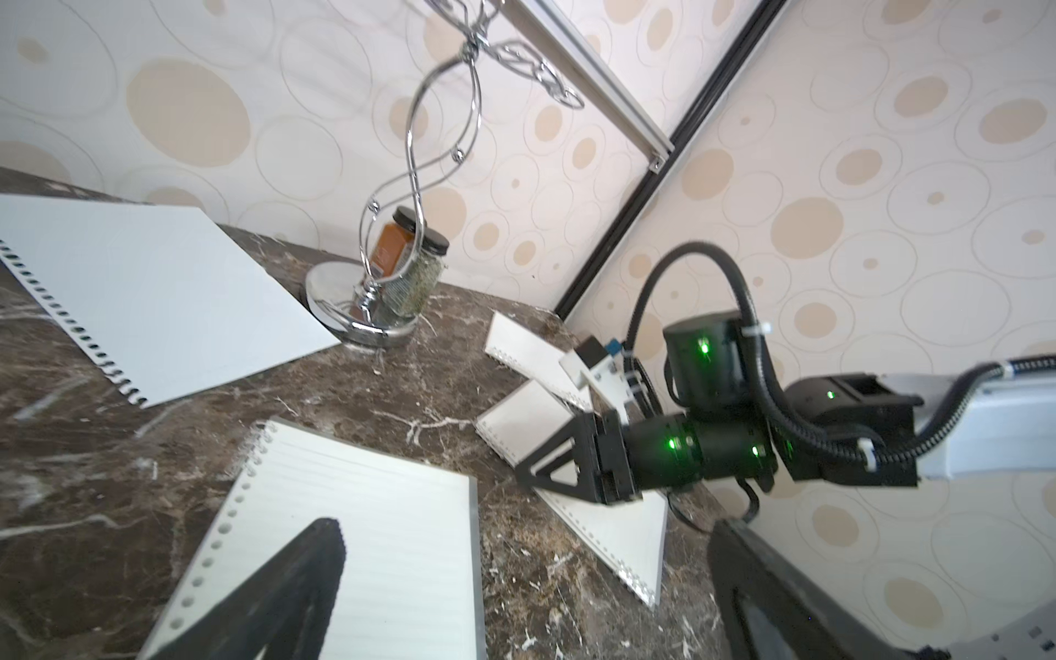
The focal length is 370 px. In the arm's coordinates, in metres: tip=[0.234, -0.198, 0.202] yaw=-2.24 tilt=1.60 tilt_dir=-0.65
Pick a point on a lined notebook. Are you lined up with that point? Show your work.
Lined notebook: at (408, 608)
Spot straight below the gripper: below the picture
Offset right in the picture ~ 0.028 m
Offset up in the picture ~ 0.090 m
Picture right, in the arm's axes = (cos(yaw), sin(yaw)) = (cos(-2.24), sin(-2.24)) = (-0.620, -0.784)
Picture up, in the arm's axes = (-sin(yaw), cos(yaw)) = (0.784, -0.620)
Move = offset right * picture right + offset up * picture up = 0.028 * (-0.620, -0.784) + 0.090 * (0.784, -0.620) = (0.053, -0.078) m
Target = tip + move = (0.234, -0.198) + (0.053, -0.078) = (0.287, -0.276) m
Distance to move = sqrt(0.053**2 + (-0.078)**2) = 0.094 m
Lined up (within 0.02 m)? 0.094 >= 0.02, so no
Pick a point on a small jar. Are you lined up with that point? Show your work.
Small jar: at (405, 296)
Spot straight below the gripper: below the picture
Offset right in the picture ~ -0.089 m
Offset up in the picture ~ 0.374 m
Picture right, in the arm's axes = (cos(yaw), sin(yaw)) = (cos(-2.24), sin(-2.24)) = (-0.620, -0.784)
Picture up, in the arm's axes = (-sin(yaw), cos(yaw)) = (0.784, -0.620)
Move = offset right * picture right + offset up * picture up = -0.089 * (-0.620, -0.784) + 0.374 * (0.784, -0.620) = (0.348, -0.162) m
Target = tip + move = (0.234, -0.198) + (0.348, -0.162) = (0.582, -0.360) m
Distance to move = sqrt(0.348**2 + (-0.162)**2) = 0.384 m
Lined up (within 0.02 m)? 0.384 >= 0.02, so no
